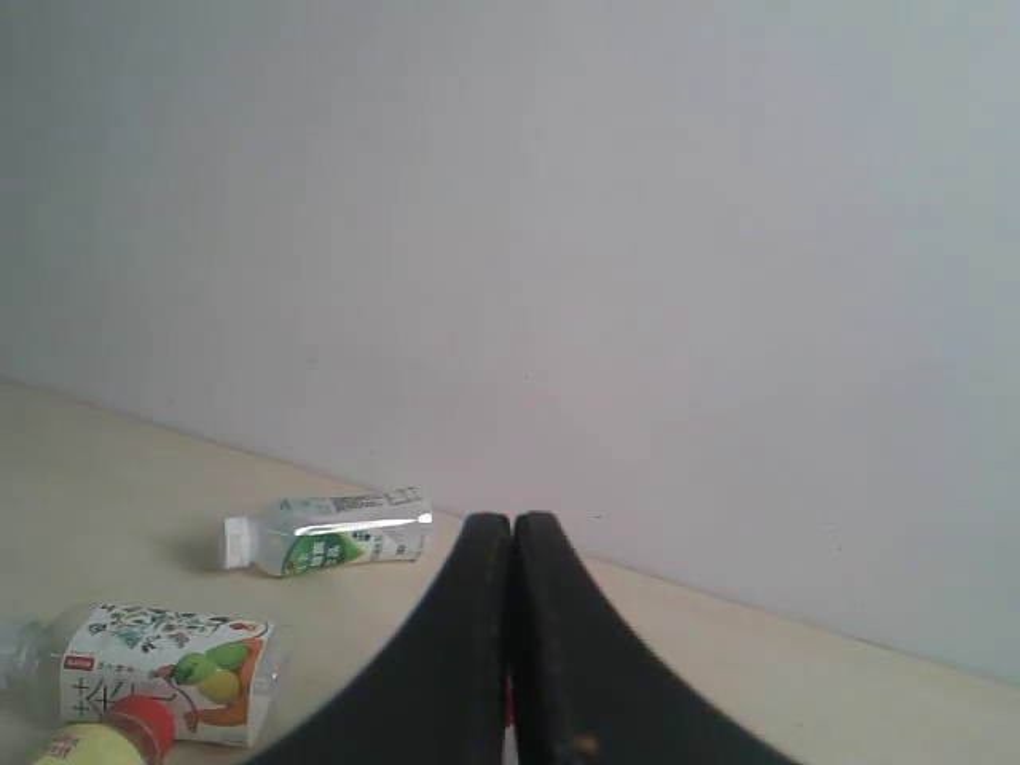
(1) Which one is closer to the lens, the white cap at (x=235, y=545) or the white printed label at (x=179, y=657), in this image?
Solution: The nearer one is the white printed label.
